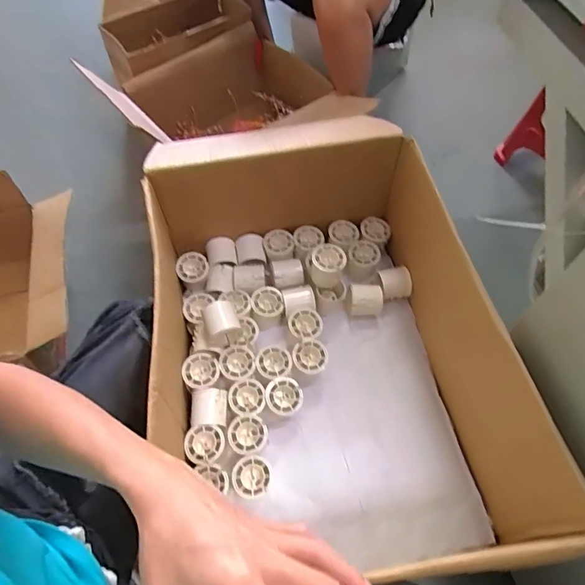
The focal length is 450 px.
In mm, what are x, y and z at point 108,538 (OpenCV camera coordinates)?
(-245, 327, 598)

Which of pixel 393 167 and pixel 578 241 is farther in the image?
pixel 393 167

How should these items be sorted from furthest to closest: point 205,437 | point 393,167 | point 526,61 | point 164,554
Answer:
point 526,61 > point 393,167 > point 205,437 > point 164,554

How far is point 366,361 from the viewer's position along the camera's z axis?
75.0cm

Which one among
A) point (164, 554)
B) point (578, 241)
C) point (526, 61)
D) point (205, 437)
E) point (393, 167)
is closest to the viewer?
point (164, 554)

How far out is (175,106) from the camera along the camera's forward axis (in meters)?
1.250

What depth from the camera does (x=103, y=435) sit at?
0.350 metres

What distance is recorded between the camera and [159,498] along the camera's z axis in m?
0.295

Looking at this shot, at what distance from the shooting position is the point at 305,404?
2.340ft

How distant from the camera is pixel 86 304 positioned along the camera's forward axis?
1129mm

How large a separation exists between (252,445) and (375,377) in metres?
0.235

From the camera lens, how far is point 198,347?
0.700 m

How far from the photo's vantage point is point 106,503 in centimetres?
62.7

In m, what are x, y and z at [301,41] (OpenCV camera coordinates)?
(0.025, -0.689, 1.231)

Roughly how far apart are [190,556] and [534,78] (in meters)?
1.334

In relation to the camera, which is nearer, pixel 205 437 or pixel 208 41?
pixel 205 437

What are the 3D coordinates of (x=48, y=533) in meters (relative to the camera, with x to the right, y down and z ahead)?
(-0.251, 0.248, 0.462)

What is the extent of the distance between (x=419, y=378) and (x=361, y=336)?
0.381 feet

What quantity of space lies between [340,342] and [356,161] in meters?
0.298

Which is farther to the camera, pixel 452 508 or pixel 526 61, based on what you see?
pixel 526 61

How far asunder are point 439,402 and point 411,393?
0.046 meters

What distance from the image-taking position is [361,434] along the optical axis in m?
0.694

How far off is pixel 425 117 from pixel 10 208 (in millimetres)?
1167
